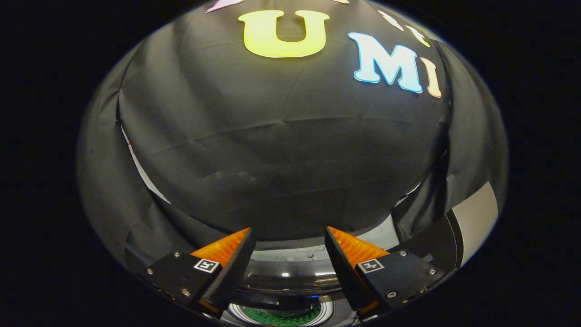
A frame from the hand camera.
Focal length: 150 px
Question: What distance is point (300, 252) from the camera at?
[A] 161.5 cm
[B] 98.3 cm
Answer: B

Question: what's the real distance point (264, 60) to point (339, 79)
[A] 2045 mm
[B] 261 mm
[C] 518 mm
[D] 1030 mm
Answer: B

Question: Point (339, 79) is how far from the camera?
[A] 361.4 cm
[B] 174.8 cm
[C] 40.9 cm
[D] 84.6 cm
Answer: C

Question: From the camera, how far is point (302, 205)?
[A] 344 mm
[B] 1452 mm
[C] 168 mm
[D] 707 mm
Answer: D

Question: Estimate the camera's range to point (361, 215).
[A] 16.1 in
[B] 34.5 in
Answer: B

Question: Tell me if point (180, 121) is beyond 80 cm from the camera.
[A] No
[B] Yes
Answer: A

